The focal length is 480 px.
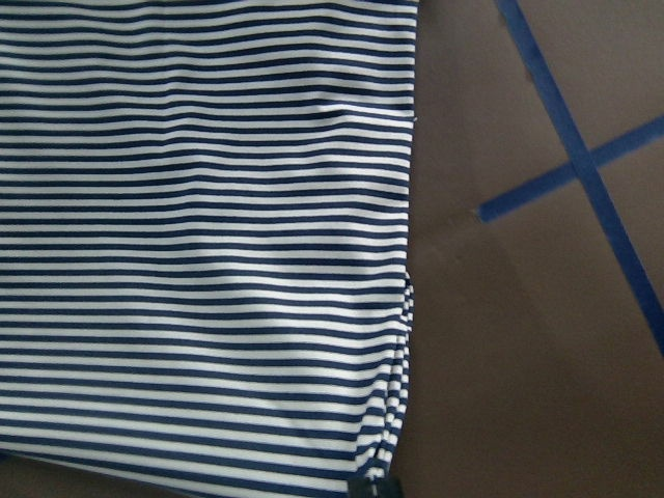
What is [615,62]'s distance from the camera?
24.3cm

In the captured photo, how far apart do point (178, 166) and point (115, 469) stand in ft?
0.481

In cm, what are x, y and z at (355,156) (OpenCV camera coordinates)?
(1.1, -4.6, 24.1)

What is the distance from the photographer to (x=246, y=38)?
24.4 cm

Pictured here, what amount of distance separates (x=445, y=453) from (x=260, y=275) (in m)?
0.129

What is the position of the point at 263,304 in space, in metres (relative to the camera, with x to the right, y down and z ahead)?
(-0.034, 0.027, 0.231)

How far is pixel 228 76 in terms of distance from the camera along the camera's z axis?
246mm

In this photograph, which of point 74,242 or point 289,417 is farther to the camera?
point 74,242

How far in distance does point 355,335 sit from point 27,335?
162 millimetres

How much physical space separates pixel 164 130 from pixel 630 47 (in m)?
0.241

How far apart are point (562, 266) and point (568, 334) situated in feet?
0.114

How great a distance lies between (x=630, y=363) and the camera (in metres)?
0.243

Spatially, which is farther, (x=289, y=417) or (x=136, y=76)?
(x=136, y=76)

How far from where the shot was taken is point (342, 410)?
21.7 cm

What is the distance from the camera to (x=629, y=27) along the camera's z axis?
243 millimetres

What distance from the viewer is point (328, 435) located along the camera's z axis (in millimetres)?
215

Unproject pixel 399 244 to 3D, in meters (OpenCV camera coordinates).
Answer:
(0.033, -0.002, 0.237)

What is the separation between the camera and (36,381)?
0.232 meters

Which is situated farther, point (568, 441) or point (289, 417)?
point (568, 441)

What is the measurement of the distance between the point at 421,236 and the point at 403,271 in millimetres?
21

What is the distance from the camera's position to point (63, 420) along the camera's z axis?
0.223 metres
